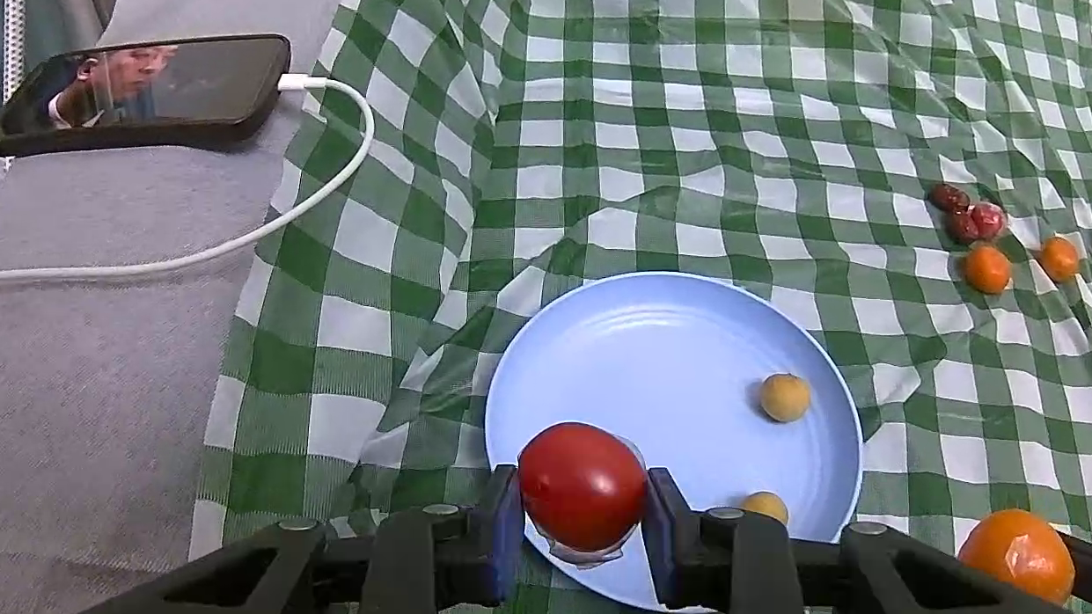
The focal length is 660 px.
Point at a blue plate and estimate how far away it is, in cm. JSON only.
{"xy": [650, 353], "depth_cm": 37.3}
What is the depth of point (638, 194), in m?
0.450
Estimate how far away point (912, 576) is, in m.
0.083
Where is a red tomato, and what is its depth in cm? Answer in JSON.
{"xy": [582, 485], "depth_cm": 13.7}
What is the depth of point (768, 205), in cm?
46.2
